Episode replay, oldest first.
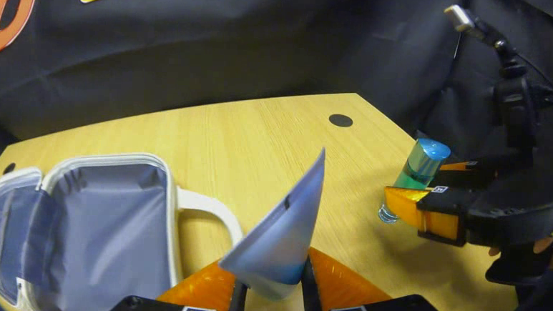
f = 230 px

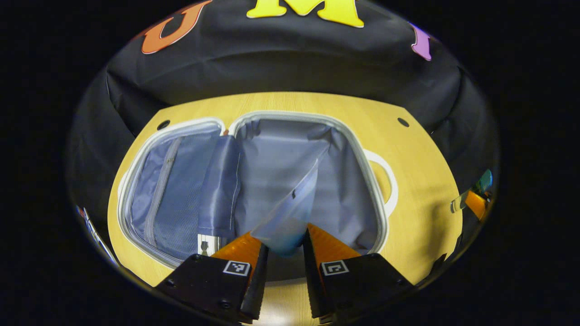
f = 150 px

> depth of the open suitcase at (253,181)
around 8.4 inches
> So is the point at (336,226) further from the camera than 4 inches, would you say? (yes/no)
yes
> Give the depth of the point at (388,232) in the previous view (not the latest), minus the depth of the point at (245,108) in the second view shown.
-3.5 inches
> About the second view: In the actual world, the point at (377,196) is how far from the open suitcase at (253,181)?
around 6.9 inches
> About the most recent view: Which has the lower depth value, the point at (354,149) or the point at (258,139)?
the point at (354,149)
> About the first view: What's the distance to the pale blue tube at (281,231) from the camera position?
around 3.6 inches
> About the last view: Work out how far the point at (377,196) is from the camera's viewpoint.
around 6.0 inches
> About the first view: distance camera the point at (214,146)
around 15.7 inches
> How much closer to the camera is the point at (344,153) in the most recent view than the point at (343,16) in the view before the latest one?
8.3 inches
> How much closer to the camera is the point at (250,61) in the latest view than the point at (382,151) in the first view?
4.7 inches
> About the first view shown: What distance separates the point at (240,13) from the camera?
around 14.9 inches
